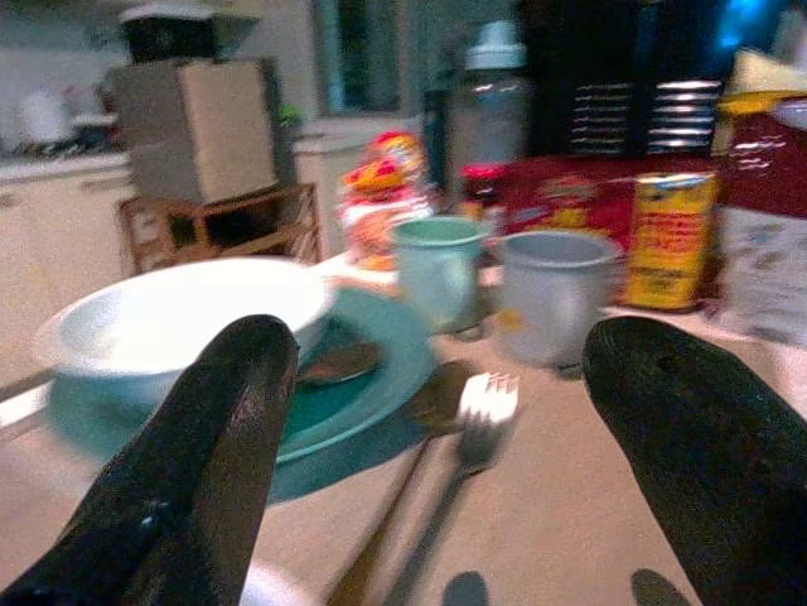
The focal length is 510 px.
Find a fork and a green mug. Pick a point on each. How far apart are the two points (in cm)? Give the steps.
Fork: at (473, 417), depth ≈ 29.4 cm
Green mug: at (440, 267), depth ≈ 39.1 cm
Difference across the image ≈ 9.3 cm
Depth difference = 39.1 - 29.4 = 9.7 cm
Total distance = √(difference across the image² + depth difference²) = √(9.3² + 9.7²) = 13.4 cm
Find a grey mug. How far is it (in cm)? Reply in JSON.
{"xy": [547, 296], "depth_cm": 34.7}
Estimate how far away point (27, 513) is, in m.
0.274
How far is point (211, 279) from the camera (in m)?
0.366
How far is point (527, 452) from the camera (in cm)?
27.6
